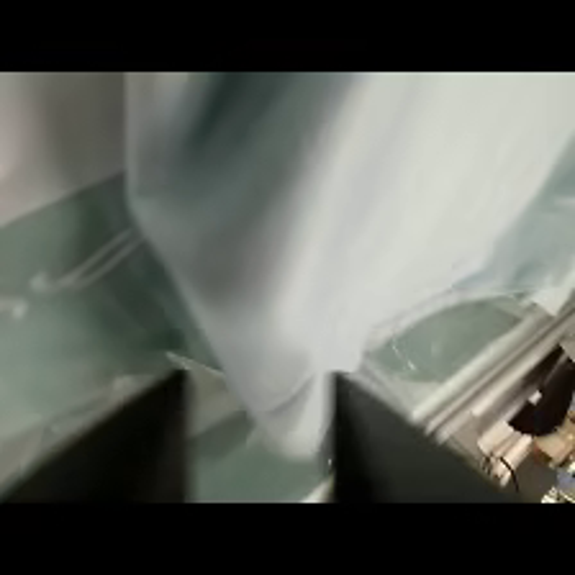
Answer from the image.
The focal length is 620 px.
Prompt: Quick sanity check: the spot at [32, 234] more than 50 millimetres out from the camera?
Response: yes

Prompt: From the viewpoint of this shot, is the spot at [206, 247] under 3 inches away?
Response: no

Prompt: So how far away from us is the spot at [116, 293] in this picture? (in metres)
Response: 0.15 metres

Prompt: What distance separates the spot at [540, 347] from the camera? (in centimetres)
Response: 53 centimetres

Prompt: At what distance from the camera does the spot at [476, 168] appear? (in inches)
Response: 9 inches

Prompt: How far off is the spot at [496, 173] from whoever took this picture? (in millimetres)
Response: 246 millimetres

